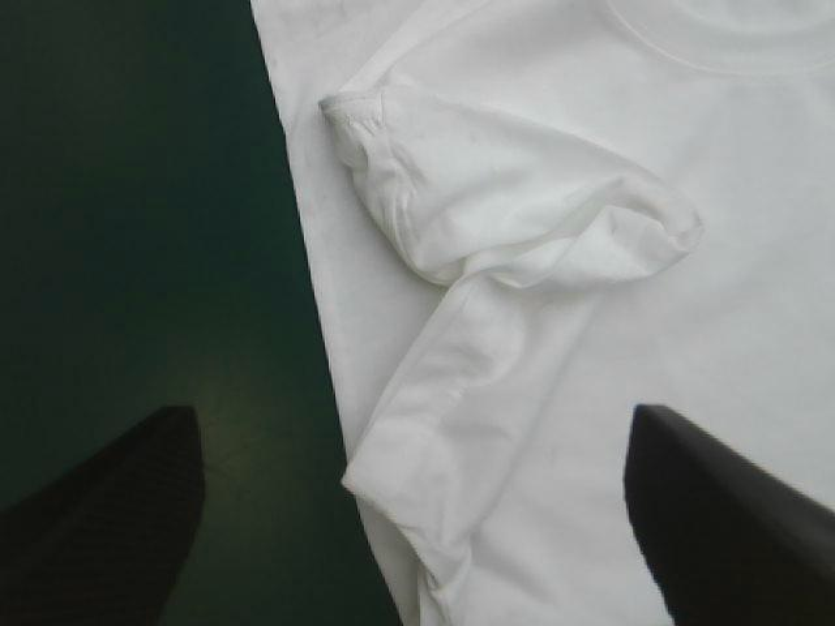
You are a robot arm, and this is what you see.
Q: Before grasping the T-shirt at [602, 170], what lateral and vertical alignment move is needed? (Unit: centimetres) A rough figure will do.
A: right 8 and up 2
Q: How far does the TCP still need to travel forward to reach the level of the T-shirt at [602, 170]? (Unit: centimetres) A rough figure will do.
A: 16
